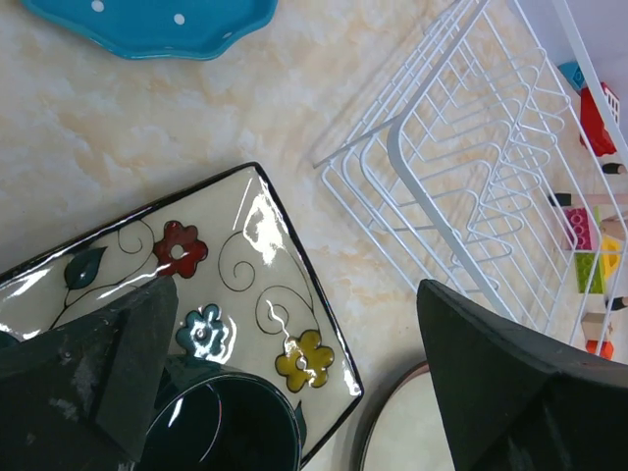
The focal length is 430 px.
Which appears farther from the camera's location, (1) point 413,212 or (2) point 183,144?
(1) point 413,212

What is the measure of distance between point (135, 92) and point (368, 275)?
24.2 cm

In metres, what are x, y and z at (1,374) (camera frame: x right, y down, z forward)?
(-0.048, 0.022, 0.063)

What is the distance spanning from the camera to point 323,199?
1.196ft

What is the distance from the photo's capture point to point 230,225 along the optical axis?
0.295 metres

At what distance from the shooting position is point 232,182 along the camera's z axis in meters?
0.290

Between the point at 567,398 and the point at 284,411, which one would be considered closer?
the point at 567,398

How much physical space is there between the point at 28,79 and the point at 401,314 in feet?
1.141

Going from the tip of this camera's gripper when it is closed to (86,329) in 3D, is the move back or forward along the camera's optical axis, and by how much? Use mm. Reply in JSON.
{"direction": "back", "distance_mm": 57}

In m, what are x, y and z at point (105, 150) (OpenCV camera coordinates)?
(-0.132, -0.054, 0.261)

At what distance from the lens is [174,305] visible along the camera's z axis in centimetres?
14.6

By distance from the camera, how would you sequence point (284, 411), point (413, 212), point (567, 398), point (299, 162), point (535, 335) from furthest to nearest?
1. point (413, 212)
2. point (299, 162)
3. point (284, 411)
4. point (535, 335)
5. point (567, 398)

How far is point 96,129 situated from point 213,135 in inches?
3.13

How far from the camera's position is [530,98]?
23.72 inches

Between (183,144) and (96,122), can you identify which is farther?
(183,144)

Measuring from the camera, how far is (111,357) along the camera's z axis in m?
0.095

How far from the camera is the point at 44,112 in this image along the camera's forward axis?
0.792ft

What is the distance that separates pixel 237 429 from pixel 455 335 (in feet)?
0.584

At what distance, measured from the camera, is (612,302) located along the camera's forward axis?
2.277 ft

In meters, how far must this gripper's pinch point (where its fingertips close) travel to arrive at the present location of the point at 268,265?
0.164

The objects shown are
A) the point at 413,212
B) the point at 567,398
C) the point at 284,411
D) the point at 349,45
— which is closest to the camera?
the point at 567,398

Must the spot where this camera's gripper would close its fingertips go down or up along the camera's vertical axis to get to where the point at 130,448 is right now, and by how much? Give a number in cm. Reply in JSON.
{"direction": "down", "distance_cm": 3.6}

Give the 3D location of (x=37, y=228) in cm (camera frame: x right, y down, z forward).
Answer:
(-15.9, -0.4, 23.5)

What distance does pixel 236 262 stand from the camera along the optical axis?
298mm

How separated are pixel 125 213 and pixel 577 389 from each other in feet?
0.849

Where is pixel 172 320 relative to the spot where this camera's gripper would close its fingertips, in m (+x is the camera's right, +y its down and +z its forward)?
(-0.042, 0.010, -0.005)

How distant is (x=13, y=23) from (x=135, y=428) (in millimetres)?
250
